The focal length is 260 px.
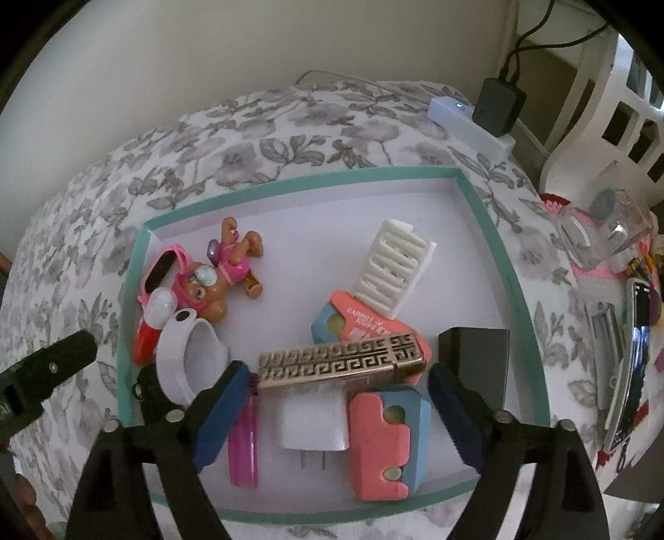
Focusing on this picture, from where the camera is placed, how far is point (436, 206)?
20.4 centimetres

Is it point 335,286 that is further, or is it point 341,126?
point 341,126

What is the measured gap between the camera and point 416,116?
0.268 metres

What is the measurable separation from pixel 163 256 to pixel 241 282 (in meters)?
0.078

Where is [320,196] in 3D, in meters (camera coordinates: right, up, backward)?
(-0.013, 0.080, -0.204)

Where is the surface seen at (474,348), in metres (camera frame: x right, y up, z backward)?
(0.080, -0.032, -0.129)

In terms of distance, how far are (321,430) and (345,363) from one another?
4.2 centimetres

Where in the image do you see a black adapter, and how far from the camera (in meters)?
(498, 104), 0.176 meters

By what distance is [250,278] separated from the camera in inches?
6.85

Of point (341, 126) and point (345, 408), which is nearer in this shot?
point (345, 408)

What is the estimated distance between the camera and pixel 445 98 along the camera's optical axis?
0.245 metres

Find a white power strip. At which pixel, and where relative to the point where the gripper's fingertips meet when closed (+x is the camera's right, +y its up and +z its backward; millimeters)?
(471,125), offset (159, 235, -95)

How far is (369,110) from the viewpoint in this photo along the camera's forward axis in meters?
0.273

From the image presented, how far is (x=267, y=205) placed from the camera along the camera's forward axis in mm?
203

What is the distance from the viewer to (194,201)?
0.224m

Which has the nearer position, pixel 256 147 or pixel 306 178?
pixel 306 178

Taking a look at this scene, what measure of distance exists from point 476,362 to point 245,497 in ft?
0.576

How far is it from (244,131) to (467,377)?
0.355 meters

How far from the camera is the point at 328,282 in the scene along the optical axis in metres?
0.182

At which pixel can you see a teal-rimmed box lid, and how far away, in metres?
(504, 257), 0.156 metres

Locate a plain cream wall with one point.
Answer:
(215, 54)
